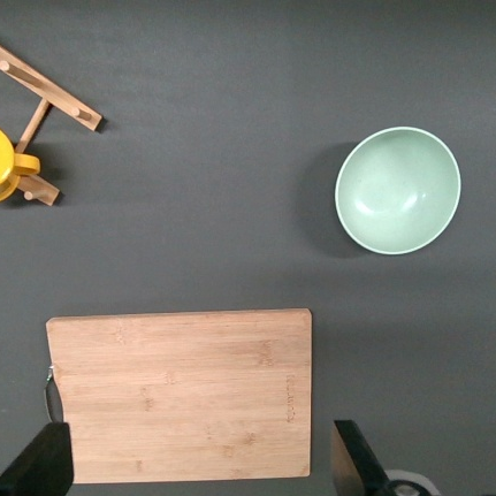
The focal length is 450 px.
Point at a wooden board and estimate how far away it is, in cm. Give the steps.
Location: (183, 396)
Opposite edges: (62, 400), (309, 392)
Span in the image = √((309 − 62)² + (400 − 392)²) = 247 px
True span ≈ 32.3 cm
Depth = focal length × true span ÷ span in the image = 450 × 32.3 ÷ 247 = 58.8 cm
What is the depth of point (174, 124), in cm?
51.0
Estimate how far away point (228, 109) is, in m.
0.506
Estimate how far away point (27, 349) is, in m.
0.578
